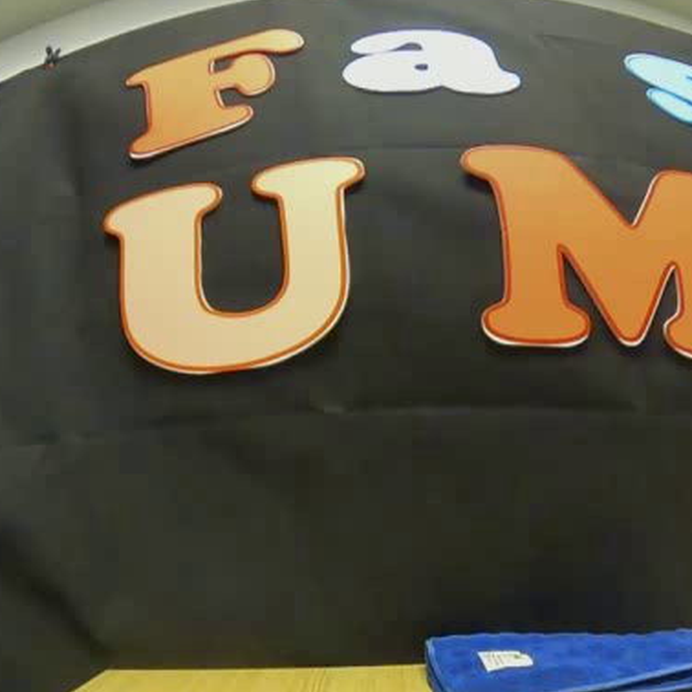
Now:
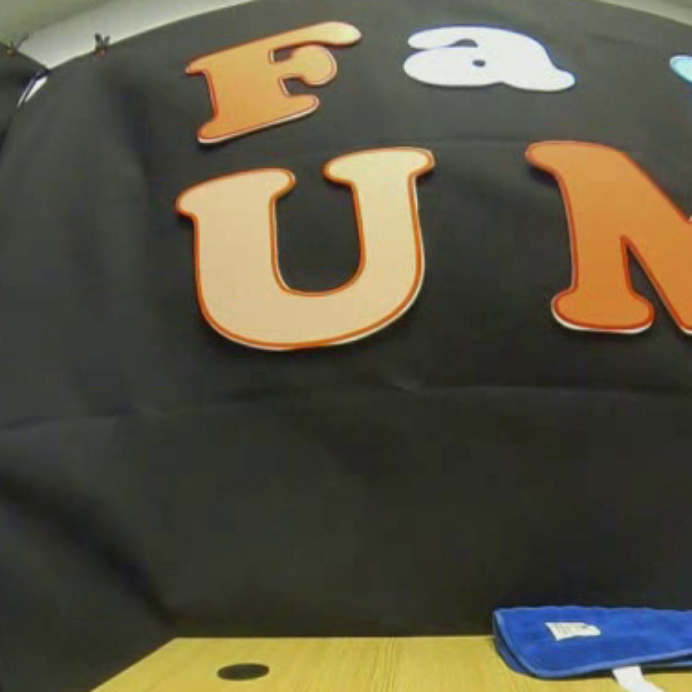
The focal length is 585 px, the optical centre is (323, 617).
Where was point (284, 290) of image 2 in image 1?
[207, 310]
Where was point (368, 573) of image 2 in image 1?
[295, 602]
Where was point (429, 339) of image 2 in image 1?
[355, 358]
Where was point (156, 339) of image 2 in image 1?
[80, 364]
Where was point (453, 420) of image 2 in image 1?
[378, 443]
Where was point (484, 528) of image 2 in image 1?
[412, 553]
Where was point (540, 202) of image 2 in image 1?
[475, 211]
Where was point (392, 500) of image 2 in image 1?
[317, 527]
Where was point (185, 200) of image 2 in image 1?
[113, 218]
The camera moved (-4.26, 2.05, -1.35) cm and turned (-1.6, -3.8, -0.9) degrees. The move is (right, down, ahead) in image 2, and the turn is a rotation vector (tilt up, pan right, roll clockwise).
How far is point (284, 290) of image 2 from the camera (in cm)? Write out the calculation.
Match in image 1: (207, 310)
Lens distortion: too large to triangulate
Depth: about 58.5 cm
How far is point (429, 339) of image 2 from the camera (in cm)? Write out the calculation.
Match in image 1: (355, 358)
Lens distortion: too large to triangulate
Depth: about 58.9 cm
